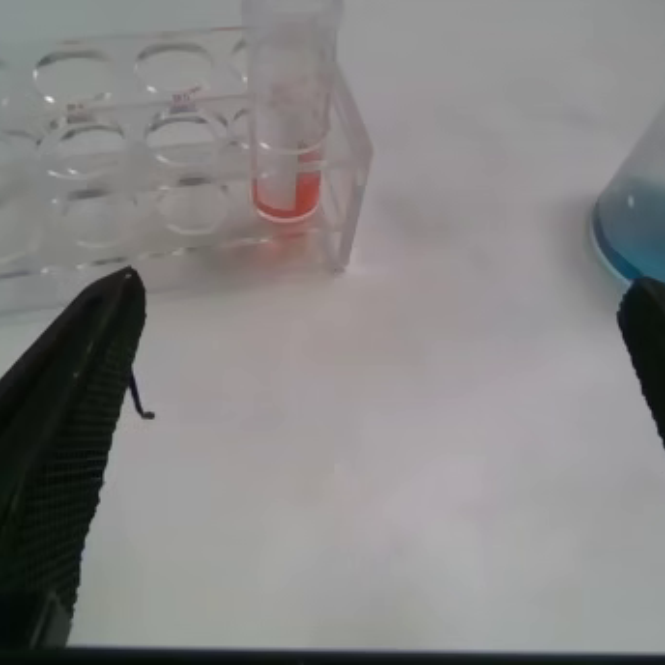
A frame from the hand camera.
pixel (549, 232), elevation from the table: 0.0 cm
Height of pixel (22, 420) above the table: 14.6 cm
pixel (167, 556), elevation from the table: 0.0 cm
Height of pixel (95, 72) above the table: 6.4 cm
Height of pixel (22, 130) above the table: 6.1 cm
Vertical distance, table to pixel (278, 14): 11.4 cm
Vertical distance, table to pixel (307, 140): 6.5 cm
